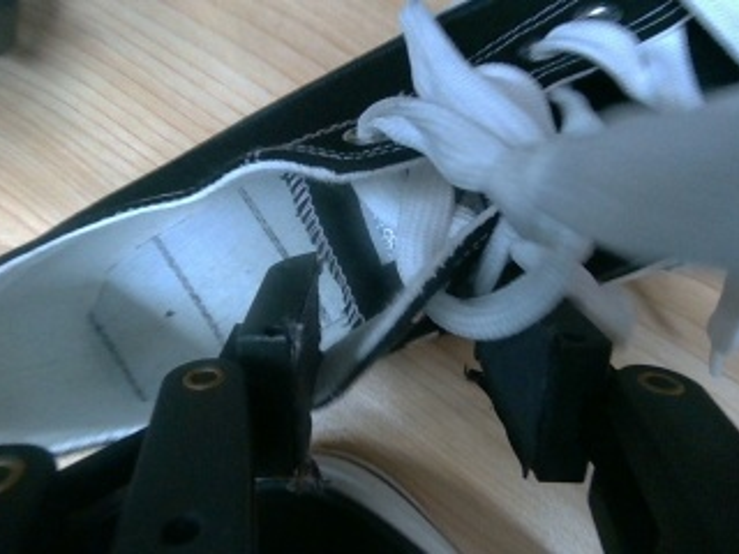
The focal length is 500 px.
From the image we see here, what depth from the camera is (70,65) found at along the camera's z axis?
18.1cm

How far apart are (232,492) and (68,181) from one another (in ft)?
0.54

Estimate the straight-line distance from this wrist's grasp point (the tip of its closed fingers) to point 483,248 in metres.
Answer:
0.03

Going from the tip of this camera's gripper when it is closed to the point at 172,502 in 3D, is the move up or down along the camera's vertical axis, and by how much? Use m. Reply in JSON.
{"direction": "down", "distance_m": 0.016}

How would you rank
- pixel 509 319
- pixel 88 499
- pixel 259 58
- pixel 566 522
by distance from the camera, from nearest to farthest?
pixel 88 499, pixel 509 319, pixel 566 522, pixel 259 58

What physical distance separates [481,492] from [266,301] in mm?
100

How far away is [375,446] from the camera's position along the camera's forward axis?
15.2cm

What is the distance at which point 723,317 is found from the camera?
13.2 cm

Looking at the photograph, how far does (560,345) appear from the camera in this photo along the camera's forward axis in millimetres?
73

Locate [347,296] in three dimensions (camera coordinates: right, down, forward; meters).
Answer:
(-0.006, 0.005, 0.129)

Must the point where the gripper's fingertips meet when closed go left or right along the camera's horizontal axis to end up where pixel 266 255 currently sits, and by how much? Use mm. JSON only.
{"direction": "left", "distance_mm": 36}

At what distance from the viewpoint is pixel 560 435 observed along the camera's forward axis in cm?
7.7

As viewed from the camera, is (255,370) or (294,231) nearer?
(255,370)

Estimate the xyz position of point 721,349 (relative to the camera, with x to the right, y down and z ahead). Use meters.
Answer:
(0.096, 0.020, 0.140)

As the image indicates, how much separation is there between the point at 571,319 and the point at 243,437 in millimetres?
52

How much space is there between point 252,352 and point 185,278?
91mm

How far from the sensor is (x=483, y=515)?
0.480ft

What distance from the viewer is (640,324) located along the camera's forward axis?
0.15 metres

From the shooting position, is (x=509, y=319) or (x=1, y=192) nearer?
(x=509, y=319)

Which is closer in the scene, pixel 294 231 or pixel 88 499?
pixel 88 499

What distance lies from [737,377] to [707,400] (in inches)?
3.81

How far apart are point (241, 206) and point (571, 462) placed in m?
0.11

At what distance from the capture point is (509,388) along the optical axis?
8.8cm

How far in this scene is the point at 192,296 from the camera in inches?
6.11

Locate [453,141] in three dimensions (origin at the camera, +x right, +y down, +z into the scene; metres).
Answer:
(0.014, -0.023, 0.085)

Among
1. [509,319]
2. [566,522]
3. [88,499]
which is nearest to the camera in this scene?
[88,499]

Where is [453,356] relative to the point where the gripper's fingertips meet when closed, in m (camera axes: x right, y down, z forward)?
(0.021, 0.018, 0.040)
